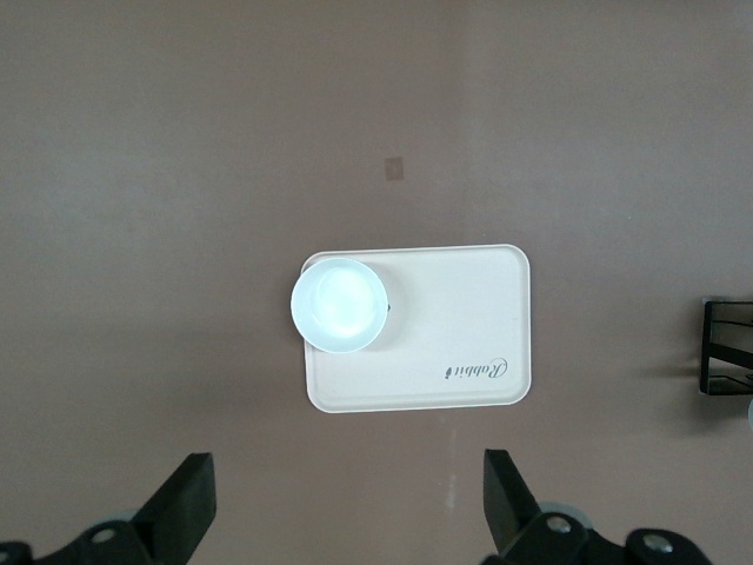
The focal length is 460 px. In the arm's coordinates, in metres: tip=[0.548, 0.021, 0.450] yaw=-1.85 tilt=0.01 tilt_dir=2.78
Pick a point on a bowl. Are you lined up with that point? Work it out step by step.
Bowl: pixel (339, 305)
Where the gripper would land: (373, 302)
Offset right in the picture ≈ -0.044 m
Offset up in the picture ≈ -0.004 m
Picture right, in the arm's axes = (cos(yaw), sin(yaw)) = (cos(-1.85), sin(-1.85)) = (-0.276, -0.961)
Picture up, in the arm's axes = (-sin(yaw), cos(yaw)) = (0.961, -0.276)
Move = offset right × picture right + offset up × picture up = -0.044 × (-0.276, -0.961) + (-0.004) × (0.961, -0.276) = (0.008, 0.043) m
New position = tip + move = (0.548, 0.021) + (0.008, 0.043) = (0.556, 0.064) m
Length of the move = √(0.008² + 0.043²) = 0.044 m
Lined up (within 0.02 m)? 0.044 ≥ 0.02, so no
